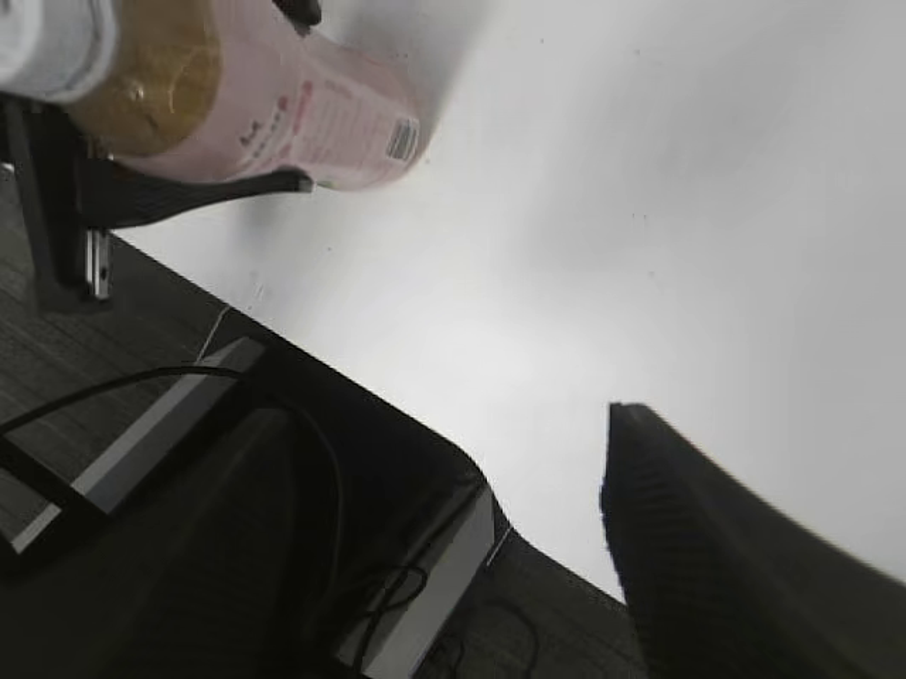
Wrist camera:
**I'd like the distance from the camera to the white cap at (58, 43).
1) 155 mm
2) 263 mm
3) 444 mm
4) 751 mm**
1

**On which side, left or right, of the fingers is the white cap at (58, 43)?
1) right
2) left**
2

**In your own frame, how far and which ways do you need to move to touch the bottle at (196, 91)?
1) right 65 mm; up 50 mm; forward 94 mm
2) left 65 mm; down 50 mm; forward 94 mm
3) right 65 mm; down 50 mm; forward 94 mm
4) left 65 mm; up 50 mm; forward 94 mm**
4

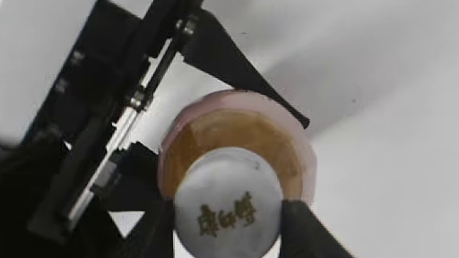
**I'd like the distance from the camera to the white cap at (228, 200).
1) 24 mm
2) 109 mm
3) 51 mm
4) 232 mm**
2

